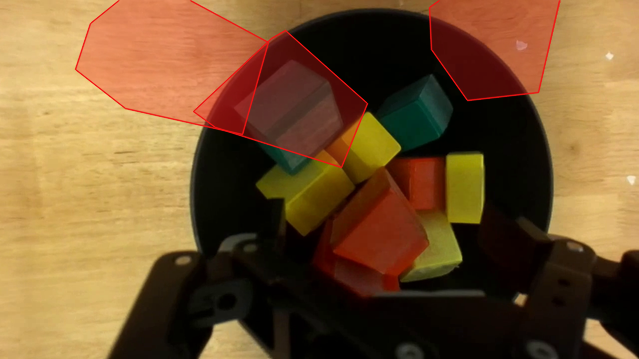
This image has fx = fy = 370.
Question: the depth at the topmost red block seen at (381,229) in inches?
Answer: 6.7

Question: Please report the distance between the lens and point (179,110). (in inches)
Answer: 8.7

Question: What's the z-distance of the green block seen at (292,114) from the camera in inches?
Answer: 6.6

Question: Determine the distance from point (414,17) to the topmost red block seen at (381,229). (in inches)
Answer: 3.8

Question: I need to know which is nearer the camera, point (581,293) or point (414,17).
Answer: point (581,293)

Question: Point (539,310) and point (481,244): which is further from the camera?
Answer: point (481,244)

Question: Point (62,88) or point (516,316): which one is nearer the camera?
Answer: point (516,316)

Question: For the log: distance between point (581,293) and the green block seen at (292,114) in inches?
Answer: 4.9

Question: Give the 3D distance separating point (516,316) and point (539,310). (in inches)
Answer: 0.2

